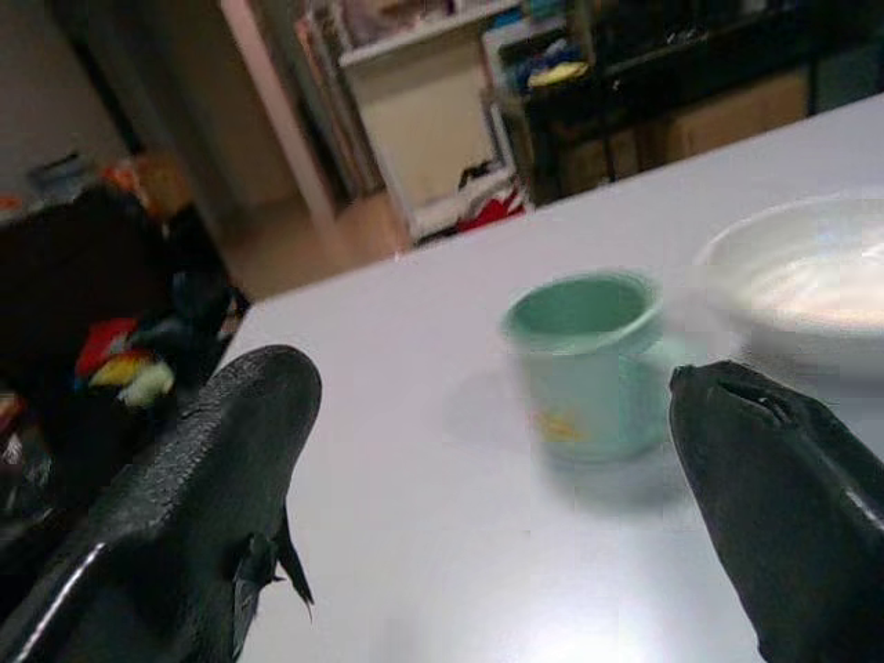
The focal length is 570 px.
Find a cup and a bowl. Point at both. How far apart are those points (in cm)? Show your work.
Cup: pixel (587, 362), depth ≈ 28.1 cm
Bowl: pixel (808, 283), depth ≈ 36.2 cm
Gap across the image ≈ 17.0 cm
Depth gap = 36.2 − 28.1 = 8.1 cm
Total distance = √(gap across the image² + depth gap²) = √(17.0² + 8.1²) = 18.8 cm
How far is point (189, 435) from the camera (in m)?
0.068
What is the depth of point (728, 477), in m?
0.082
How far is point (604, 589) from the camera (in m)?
0.258
